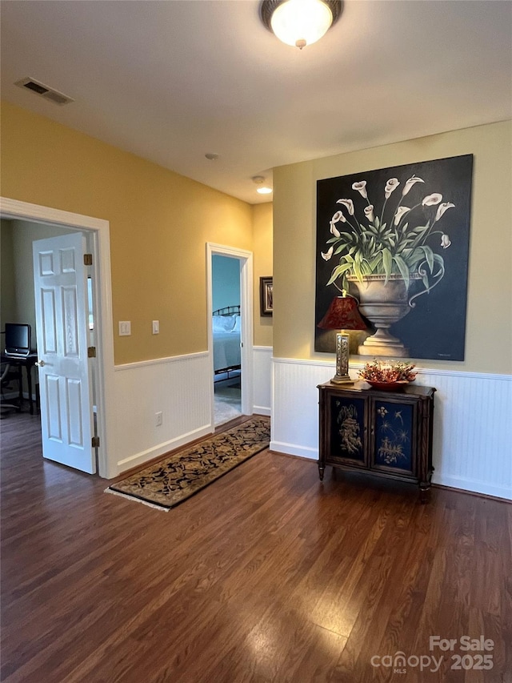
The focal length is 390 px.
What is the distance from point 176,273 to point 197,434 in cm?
170

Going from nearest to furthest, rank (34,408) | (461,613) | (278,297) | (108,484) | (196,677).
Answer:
1. (196,677)
2. (461,613)
3. (108,484)
4. (278,297)
5. (34,408)

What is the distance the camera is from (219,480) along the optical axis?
10.5 ft

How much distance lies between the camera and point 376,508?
108 inches

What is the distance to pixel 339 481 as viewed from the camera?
10.4 ft

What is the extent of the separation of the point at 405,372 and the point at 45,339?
313 centimetres

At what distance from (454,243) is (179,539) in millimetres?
2822

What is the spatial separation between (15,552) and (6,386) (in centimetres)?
418

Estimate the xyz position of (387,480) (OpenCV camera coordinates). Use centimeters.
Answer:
(107, 113, 319)

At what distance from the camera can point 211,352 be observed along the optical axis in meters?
4.35

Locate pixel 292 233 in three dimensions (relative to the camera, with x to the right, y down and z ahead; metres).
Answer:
(0.34, -1.00, 3.62)

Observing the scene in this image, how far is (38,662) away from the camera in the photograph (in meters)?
1.58

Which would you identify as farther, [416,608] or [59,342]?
[59,342]

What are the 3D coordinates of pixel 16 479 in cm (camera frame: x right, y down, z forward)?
(-198, 114, 323)

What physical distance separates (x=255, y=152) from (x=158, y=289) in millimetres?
1477

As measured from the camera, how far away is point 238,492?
300 centimetres

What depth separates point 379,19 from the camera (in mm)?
1755

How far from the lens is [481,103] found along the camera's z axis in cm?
251

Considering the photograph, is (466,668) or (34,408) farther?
(34,408)

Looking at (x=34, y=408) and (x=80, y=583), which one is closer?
(x=80, y=583)

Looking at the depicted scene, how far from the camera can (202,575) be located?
209 centimetres

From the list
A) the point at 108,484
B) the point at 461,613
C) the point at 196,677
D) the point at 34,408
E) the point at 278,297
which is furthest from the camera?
the point at 34,408

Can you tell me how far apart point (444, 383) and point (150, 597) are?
2.47 meters
